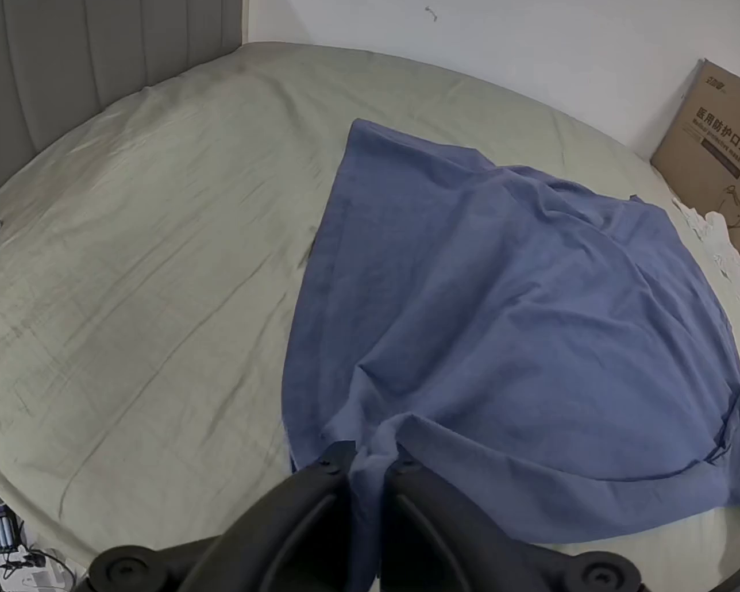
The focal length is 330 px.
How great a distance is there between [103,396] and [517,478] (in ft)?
0.818

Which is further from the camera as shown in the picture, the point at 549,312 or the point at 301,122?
the point at 301,122

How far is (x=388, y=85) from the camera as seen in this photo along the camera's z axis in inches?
22.75

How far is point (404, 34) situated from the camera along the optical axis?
2.619 feet

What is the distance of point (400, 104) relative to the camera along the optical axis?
0.509 meters

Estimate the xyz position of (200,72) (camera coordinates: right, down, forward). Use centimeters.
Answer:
(-38.2, -51.1, 56.3)

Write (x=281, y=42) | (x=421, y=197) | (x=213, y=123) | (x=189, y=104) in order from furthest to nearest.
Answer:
(x=281, y=42) > (x=189, y=104) > (x=213, y=123) > (x=421, y=197)

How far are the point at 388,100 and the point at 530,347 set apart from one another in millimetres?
492

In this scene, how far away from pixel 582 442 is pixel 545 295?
11.9cm

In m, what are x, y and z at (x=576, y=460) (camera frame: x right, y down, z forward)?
(0.132, 0.103, 0.163)

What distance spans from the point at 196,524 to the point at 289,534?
0.378 feet

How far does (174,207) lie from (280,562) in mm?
305

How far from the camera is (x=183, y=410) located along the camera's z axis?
6.34 inches

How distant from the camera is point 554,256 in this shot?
0.932ft

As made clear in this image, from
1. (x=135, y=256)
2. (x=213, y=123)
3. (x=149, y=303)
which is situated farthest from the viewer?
(x=213, y=123)

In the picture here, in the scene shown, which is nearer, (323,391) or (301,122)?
(323,391)

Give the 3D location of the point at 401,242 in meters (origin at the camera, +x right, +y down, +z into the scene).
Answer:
(0.027, -0.045, 0.271)

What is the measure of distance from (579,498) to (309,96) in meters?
0.600

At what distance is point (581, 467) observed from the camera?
0.160 meters

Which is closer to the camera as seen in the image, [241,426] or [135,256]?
[241,426]

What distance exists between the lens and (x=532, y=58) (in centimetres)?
76.6

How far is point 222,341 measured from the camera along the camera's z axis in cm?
19.3

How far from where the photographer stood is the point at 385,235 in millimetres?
274
